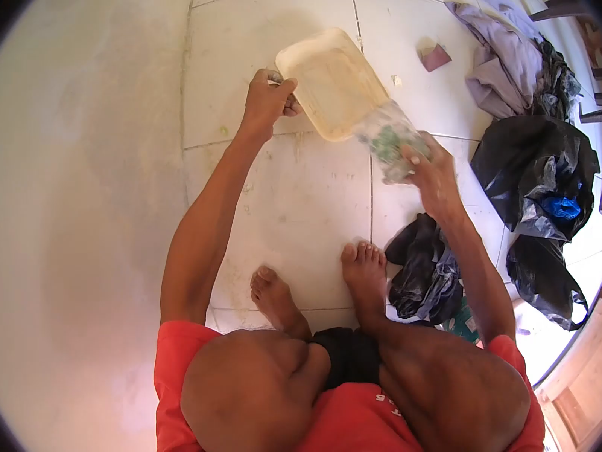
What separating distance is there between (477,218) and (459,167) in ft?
0.46

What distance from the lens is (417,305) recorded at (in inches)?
19.56

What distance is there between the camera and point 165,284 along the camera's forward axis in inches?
8.76

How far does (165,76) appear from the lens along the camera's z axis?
333mm

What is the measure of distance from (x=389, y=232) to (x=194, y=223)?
38.8 cm

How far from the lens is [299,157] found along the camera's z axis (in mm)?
437

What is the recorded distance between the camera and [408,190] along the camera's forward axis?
44.4 centimetres

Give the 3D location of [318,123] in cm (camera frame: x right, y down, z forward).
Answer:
(3.2, -19.6, 41.7)

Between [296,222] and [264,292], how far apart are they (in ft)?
0.56

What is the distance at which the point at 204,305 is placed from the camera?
25.3cm

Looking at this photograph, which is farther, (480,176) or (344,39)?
(480,176)

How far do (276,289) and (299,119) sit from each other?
356mm

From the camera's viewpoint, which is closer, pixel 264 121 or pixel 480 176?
pixel 264 121

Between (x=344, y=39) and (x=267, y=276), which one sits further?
(x=267, y=276)

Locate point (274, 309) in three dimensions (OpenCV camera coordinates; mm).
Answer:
(-58, 183, 488)

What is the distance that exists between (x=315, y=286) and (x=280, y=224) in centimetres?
16.5

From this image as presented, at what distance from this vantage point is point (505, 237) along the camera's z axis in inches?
17.57

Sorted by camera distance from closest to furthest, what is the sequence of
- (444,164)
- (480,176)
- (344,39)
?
(444,164)
(344,39)
(480,176)

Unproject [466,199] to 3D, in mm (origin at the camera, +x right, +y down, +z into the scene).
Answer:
(381, -63, 436)

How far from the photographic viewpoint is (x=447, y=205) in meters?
0.27

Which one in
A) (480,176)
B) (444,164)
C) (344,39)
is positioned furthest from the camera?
(480,176)

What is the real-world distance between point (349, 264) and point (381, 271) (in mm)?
79

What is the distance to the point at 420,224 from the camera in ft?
1.44
